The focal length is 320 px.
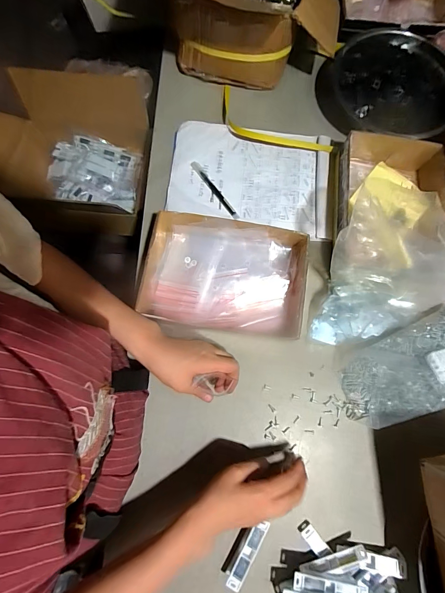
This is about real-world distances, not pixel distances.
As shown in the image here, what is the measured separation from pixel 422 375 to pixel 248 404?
270mm

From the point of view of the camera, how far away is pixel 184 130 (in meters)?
0.616

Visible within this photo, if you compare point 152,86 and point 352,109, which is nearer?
point 352,109

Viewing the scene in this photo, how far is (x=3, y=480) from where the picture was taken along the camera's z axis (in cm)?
21.5

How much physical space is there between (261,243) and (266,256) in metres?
0.024

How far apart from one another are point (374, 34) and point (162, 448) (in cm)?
83.1

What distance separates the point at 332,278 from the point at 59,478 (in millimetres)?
454

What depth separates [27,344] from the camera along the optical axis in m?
0.257

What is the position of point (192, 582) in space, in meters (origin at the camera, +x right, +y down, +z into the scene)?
(-0.043, 0.432, 0.494)

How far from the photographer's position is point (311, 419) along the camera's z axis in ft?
1.675

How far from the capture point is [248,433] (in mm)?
506

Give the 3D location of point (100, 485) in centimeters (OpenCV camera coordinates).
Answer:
(-14.0, 21.9, 38.3)

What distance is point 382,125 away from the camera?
567 mm

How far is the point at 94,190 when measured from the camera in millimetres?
852

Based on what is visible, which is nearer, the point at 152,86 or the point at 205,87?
the point at 205,87

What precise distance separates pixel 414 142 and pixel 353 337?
0.362 meters

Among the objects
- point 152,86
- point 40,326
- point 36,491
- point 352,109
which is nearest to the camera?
point 36,491

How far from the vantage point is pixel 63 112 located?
31.54 inches

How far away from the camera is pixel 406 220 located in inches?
22.41

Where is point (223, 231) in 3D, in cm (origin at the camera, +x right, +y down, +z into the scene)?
(0.3, -10.9, 53.4)

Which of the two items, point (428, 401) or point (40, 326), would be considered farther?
point (428, 401)

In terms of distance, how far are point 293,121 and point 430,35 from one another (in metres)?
0.292

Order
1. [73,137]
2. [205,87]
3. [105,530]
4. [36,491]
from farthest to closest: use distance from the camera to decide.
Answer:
[73,137] → [205,87] → [105,530] → [36,491]
